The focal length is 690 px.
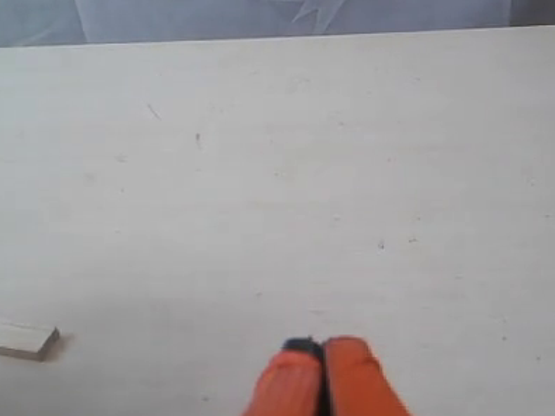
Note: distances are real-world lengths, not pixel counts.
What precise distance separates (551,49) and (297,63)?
22.9cm

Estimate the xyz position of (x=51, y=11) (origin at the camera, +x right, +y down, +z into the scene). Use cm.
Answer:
(-24.9, -21.7, 79.3)

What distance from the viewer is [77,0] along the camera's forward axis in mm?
781

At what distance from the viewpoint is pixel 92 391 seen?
1.112ft

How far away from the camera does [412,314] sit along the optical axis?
0.36 meters

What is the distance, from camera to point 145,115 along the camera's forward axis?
558mm

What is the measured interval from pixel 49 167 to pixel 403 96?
0.904 feet

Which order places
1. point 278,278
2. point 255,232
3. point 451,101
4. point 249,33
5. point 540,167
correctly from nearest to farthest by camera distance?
1. point 278,278
2. point 255,232
3. point 540,167
4. point 451,101
5. point 249,33

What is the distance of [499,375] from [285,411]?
26.2 centimetres

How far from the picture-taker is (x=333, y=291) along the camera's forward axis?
380mm

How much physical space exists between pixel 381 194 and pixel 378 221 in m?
0.03

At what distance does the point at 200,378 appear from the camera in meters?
0.34

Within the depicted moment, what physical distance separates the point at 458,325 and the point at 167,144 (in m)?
0.27

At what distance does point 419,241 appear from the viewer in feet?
1.34

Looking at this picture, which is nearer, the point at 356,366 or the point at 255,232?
the point at 356,366

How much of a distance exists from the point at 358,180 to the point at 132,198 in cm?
15.1

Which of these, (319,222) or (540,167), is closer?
(319,222)

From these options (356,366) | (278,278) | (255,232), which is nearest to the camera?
(356,366)

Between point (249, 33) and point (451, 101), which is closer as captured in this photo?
point (451, 101)

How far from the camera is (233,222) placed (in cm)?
43.7

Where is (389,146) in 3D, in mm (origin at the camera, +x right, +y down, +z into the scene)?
(81, -44, 497)

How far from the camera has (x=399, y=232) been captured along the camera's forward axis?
1.366 ft

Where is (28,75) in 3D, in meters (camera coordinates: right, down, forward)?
(-0.218, -0.117, 0.633)
